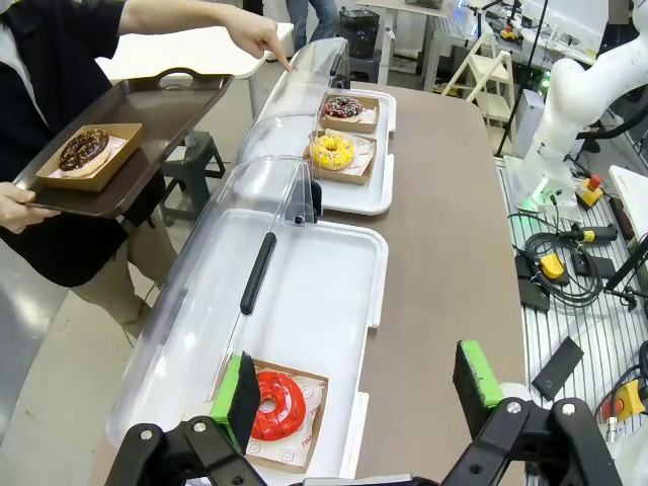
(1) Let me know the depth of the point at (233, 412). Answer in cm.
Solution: 10.7 centimeters, roughly.
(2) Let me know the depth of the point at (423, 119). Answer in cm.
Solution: 89.3 centimeters, roughly.
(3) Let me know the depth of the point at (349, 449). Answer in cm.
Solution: 40.7 centimeters, roughly.
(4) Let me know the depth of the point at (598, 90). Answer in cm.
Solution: 59.9 centimeters, roughly.
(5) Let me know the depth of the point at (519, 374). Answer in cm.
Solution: 48.5 centimeters, roughly.
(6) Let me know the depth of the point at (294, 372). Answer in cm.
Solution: 46.0 centimeters, roughly.
